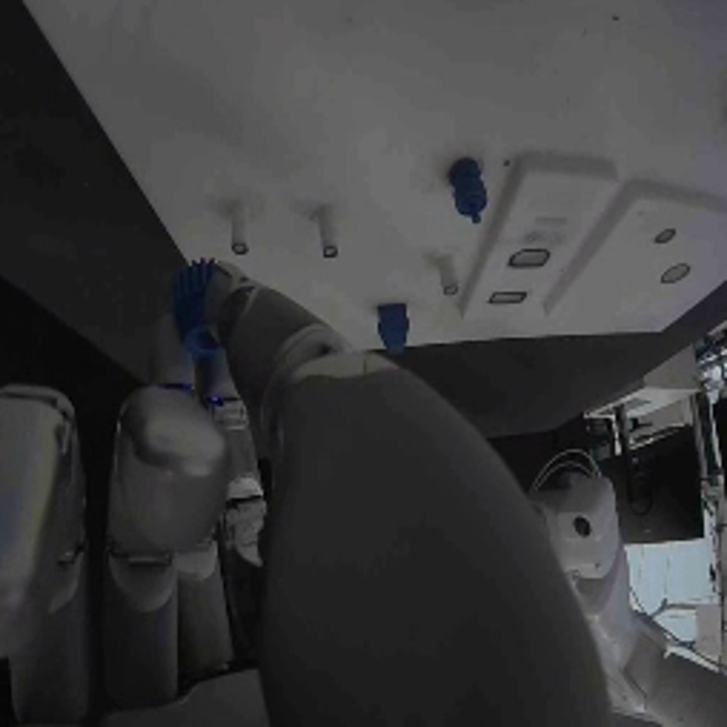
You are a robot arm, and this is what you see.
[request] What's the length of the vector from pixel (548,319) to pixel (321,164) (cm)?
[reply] 21.2 centimeters
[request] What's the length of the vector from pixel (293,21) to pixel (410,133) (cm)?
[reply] 6.0 centimeters
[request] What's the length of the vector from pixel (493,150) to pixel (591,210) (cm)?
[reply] 6.5 centimeters
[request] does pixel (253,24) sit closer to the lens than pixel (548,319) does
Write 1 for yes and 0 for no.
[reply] 1
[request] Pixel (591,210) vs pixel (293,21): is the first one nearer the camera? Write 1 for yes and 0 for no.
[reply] 0
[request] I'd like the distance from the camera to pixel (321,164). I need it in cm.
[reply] 15.5 centimeters
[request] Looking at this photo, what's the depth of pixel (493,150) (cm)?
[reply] 15.7 centimeters
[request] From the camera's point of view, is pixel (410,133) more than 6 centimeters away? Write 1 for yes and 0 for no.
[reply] 1
